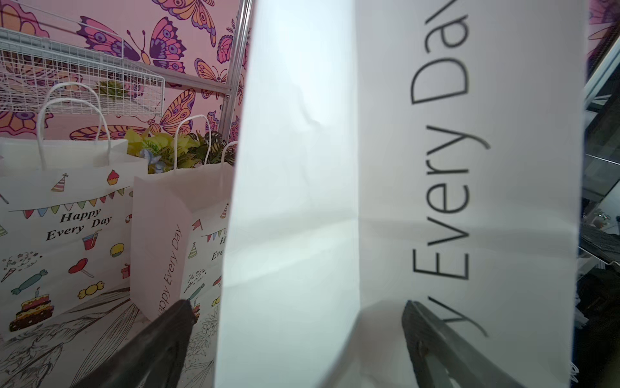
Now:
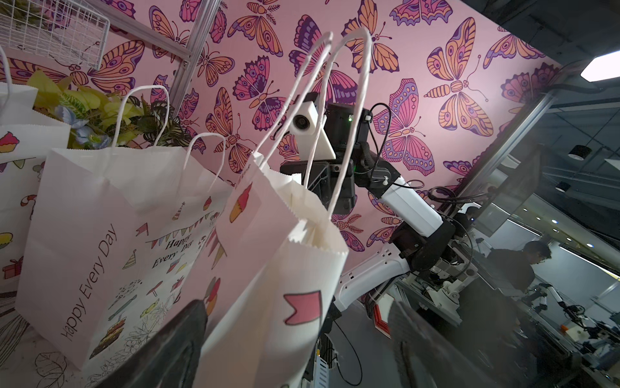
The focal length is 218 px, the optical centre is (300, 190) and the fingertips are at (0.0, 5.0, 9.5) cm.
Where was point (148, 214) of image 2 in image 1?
[200, 212]
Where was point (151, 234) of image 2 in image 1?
[205, 230]
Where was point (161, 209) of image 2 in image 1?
[210, 208]
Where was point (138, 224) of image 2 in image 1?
[193, 220]
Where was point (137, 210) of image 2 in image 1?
[192, 209]
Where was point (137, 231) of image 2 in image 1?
[193, 226]
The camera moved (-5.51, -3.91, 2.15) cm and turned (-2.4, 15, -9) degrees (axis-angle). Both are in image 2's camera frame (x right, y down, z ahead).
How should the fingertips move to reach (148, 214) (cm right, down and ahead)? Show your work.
Same point in image 1: (200, 212)
Lens distortion: small
With the camera's turn undone = (200, 212) rotated by (2.4, -15, 9) degrees = (118, 182)
Parallax in y = 182 - 214 = -32 px
Pixels from centre = 182 - 190 = -8 px
Depth = (focal length · move down - pixels from centre · move ahead) / parallax = (218 · (-3.91) - (-8) · 2.15) / (-32) = (-852.38 - (-17.2)) / (-32) = -835.18 / (-32) = 26.1 cm
Right of the camera = (x - centre x) · depth / focal length = (148 - 300) · 26.1 / 218 = -18.2 cm
Down from the camera = (y - centre y) · depth / focal length = (214 - 190) · 26.1 / 218 = 2.9 cm
Offset = (right, down, depth) - fingertips = (-18.2, 2.9, 26.1) - (0.0, 5.0, 9.5) = (-18.2, -2.1, 16.6) cm
Between the fingers? no
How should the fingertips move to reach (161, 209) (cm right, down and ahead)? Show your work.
Same point in image 1: (210, 208)
Lens distortion: small
With the camera's turn undone = (210, 208) rotated by (2.4, -15, 9) degrees = (132, 179)
Parallax in y = 179 - 209 = -30 px
Pixels from centre = 179 - 190 = -11 px
Depth = (focal length · move down - pixels from centre · move ahead) / parallax = (218 · (-3.91) - (-11) · 2.15) / (-30) = (-852.38 - (-23.65)) / (-30) = -828.73 / (-30) = 27.6 cm
Right of the camera = (x - centre x) · depth / focal length = (161 - 300) · 27.6 / 218 = -17.6 cm
Down from the camera = (y - centre y) · depth / focal length = (209 - 190) · 27.6 / 218 = 2.4 cm
Offset = (right, down, depth) - fingertips = (-17.6, 2.4, 27.6) - (0.0, 5.0, 9.5) = (-17.6, -2.6, 18.1) cm
Between the fingers? no
